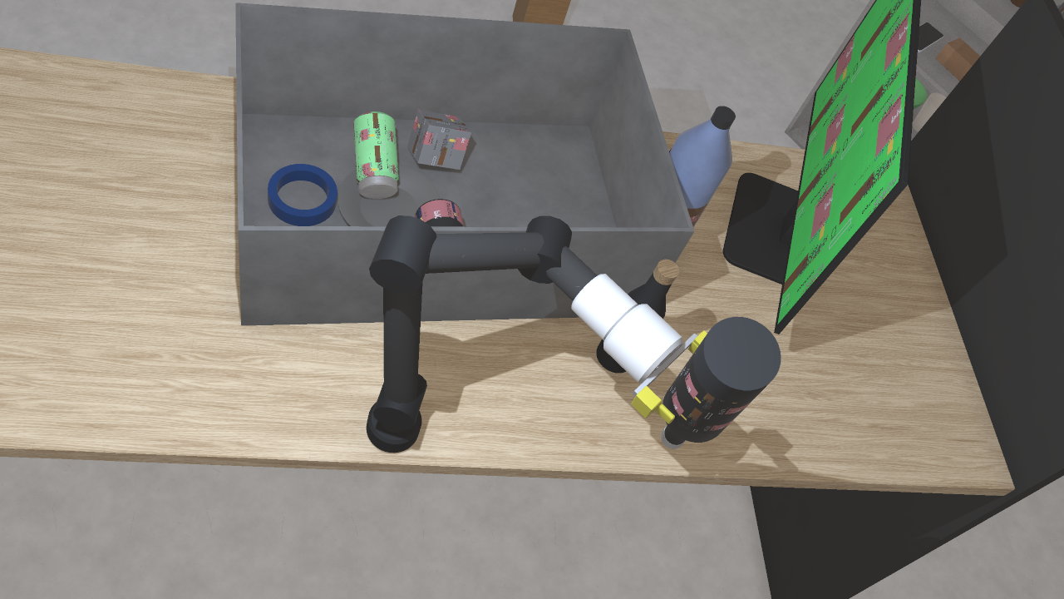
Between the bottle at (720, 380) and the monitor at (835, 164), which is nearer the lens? The bottle.
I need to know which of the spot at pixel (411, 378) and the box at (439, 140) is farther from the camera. The farther one is the box at (439, 140).
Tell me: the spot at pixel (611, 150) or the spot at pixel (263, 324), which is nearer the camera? The spot at pixel (263, 324), it seems.
